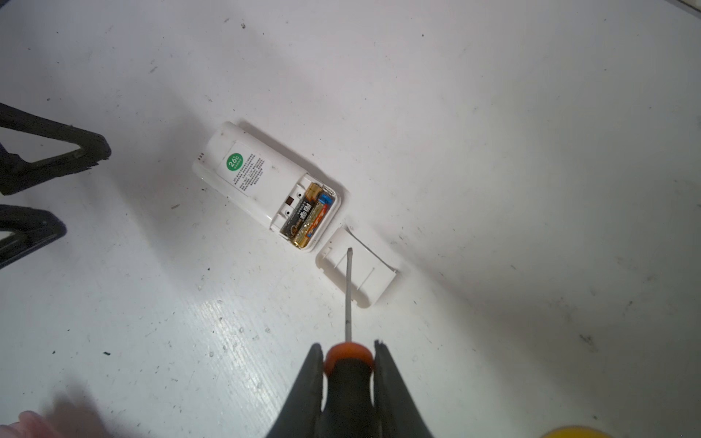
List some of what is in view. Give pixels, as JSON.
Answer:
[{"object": "screwdriver", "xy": [347, 288]}]

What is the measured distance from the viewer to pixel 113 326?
8.19 inches

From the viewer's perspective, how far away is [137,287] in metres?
0.213

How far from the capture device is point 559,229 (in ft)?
0.574

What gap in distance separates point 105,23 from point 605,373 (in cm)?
57.2

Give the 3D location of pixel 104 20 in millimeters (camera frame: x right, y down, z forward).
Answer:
(-300, -223, 301)

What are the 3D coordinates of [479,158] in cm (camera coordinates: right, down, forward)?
(10.3, -4.2, 19.5)

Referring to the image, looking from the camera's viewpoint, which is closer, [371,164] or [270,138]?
[371,164]

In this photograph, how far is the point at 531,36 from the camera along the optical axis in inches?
8.34

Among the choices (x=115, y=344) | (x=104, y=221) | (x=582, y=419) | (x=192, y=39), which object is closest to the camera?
(x=582, y=419)

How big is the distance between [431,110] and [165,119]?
260 millimetres

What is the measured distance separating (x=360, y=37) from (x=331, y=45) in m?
0.029

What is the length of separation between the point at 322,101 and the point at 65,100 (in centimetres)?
30.3

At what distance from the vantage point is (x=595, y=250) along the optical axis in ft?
0.553

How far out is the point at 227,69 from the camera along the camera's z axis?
0.254 meters

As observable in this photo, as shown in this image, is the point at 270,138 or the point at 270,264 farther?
the point at 270,138

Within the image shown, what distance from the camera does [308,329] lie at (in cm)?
18.4

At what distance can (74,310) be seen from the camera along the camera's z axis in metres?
0.217
